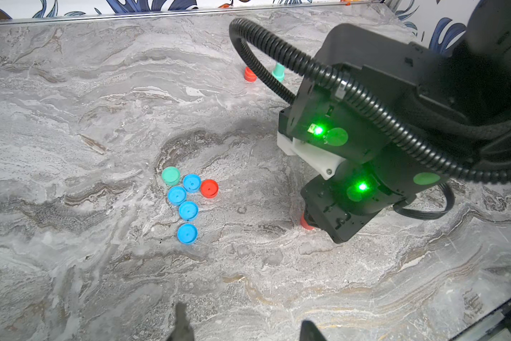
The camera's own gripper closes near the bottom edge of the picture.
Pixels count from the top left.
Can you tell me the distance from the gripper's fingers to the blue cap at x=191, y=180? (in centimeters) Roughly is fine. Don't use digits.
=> twenty-eight centimetres
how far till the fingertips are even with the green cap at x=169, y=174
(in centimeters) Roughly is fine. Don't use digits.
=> twenty-seven centimetres
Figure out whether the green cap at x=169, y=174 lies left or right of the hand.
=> left
